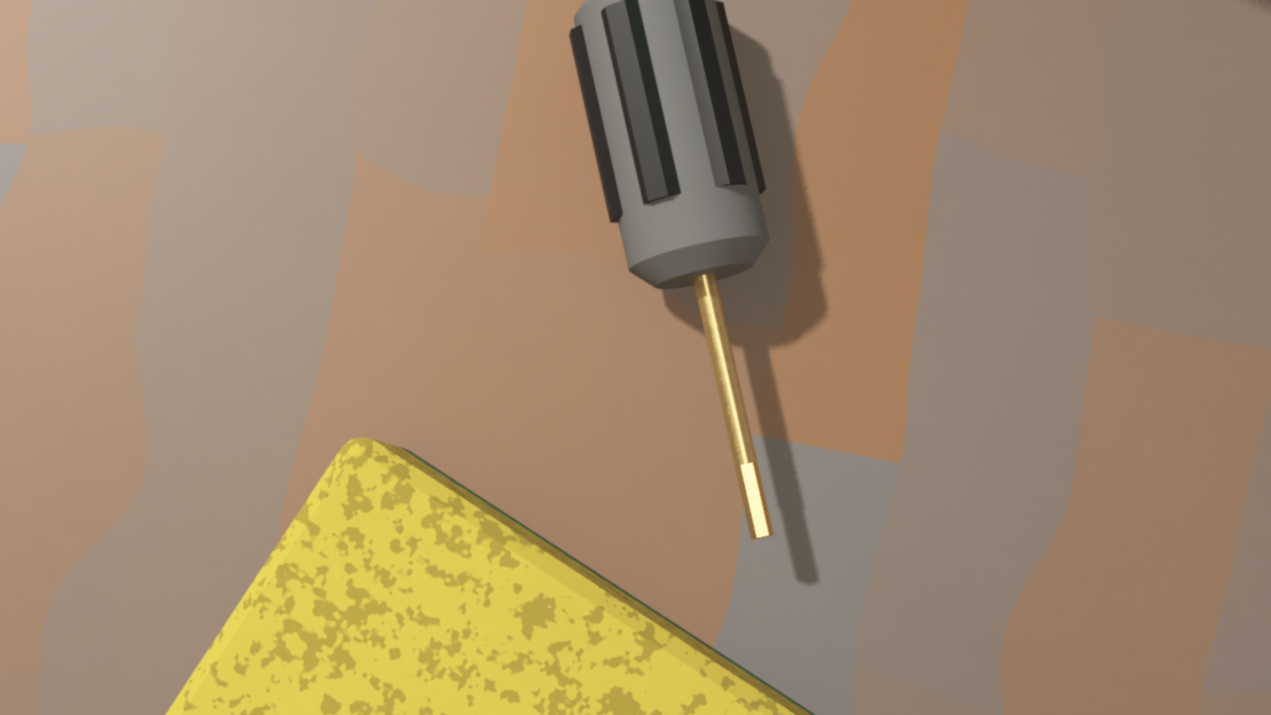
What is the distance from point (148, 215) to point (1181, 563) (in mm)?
154

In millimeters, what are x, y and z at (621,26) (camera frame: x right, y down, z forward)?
(-2, -44, 223)

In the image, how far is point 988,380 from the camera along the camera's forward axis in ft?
0.780

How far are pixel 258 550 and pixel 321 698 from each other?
0.039 meters

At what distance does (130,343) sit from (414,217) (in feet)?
0.145

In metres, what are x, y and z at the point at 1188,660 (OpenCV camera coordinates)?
(0.077, 0.042, 0.234)

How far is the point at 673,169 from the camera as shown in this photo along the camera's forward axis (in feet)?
0.725

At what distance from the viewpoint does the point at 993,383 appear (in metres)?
0.238

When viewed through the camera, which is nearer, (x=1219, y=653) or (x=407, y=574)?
(x=407, y=574)

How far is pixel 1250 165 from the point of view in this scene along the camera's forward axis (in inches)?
9.46

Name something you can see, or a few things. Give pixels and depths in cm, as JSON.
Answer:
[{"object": "screwdriver", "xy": [679, 170], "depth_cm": 22.1}]

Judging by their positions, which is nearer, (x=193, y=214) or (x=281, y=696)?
(x=281, y=696)

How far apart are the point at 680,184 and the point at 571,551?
5.4 cm

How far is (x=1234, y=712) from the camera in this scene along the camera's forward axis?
233 millimetres

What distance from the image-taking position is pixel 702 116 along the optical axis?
222mm

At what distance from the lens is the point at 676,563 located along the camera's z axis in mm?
236

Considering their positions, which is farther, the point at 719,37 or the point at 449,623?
the point at 719,37

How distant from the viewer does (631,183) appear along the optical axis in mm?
224
